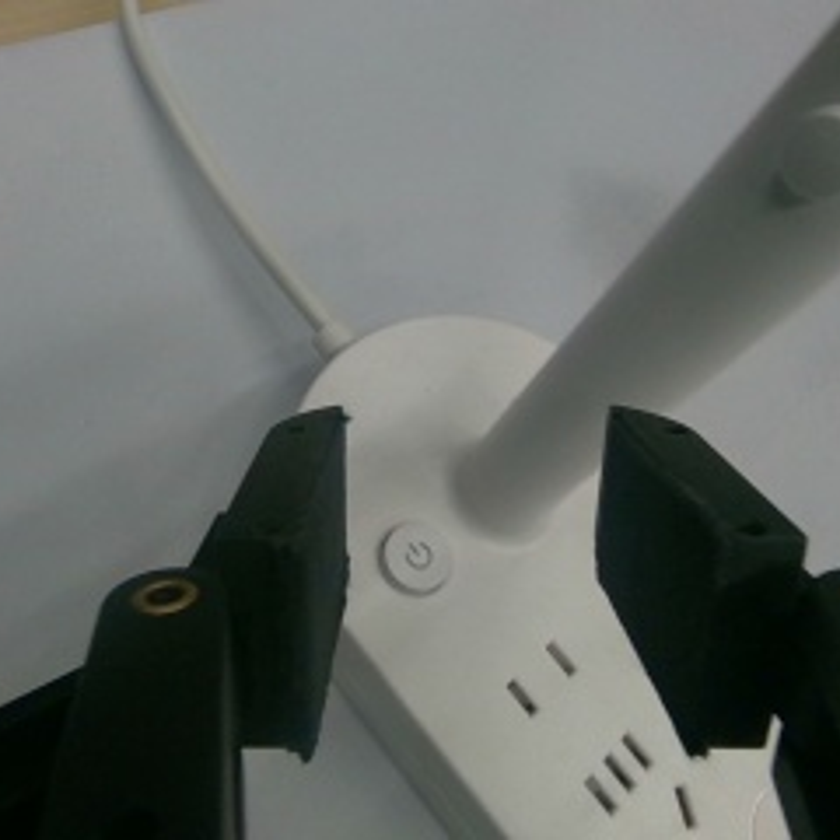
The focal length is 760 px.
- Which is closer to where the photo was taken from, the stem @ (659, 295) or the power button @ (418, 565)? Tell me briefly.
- Depth-wise, of the stem @ (659, 295) and the power button @ (418, 565), the nearer is the stem.
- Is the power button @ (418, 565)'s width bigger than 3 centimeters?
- No
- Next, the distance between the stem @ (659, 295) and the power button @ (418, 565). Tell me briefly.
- The vector from the stem @ (659, 295) to the power button @ (418, 565) has a length of 80 millimeters.
